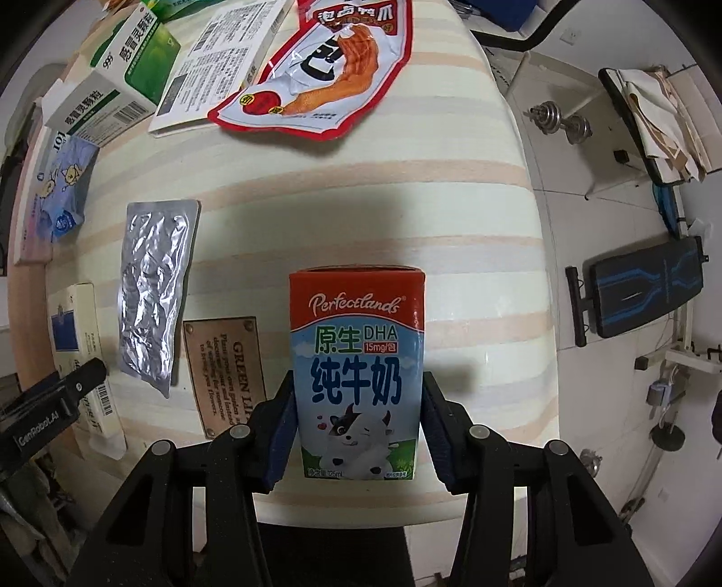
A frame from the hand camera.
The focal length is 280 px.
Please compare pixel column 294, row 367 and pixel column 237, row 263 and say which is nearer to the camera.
pixel column 294, row 367

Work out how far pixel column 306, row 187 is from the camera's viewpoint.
123 millimetres

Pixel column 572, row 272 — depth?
783 millimetres

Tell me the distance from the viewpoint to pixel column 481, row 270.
122 millimetres

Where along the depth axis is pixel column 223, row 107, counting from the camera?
107 millimetres

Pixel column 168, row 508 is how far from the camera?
42 millimetres

